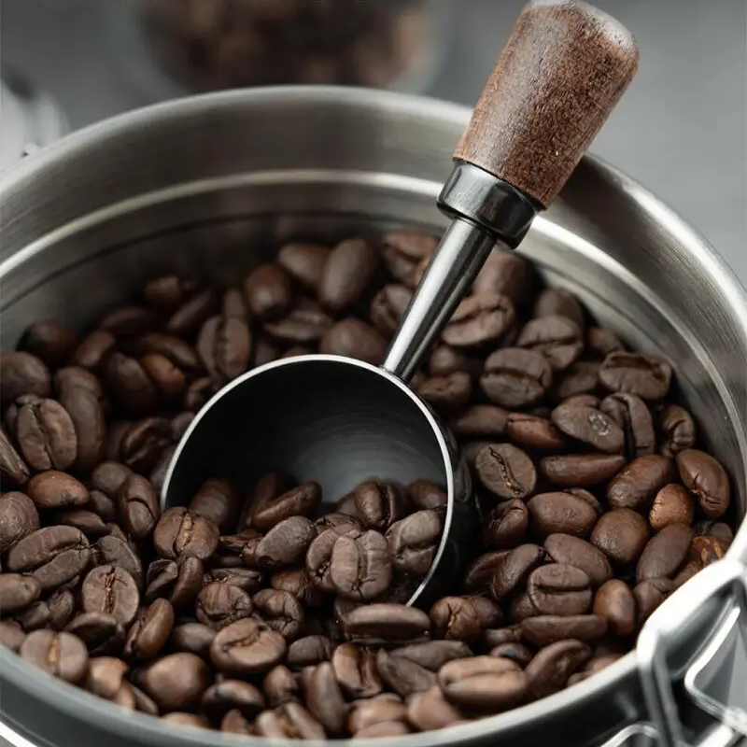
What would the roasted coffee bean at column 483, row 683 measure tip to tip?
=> 0.012 m
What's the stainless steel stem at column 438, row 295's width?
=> 0.006 m
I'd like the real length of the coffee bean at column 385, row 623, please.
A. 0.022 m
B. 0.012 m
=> B
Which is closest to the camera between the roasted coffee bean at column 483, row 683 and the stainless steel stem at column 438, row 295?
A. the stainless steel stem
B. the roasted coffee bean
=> B
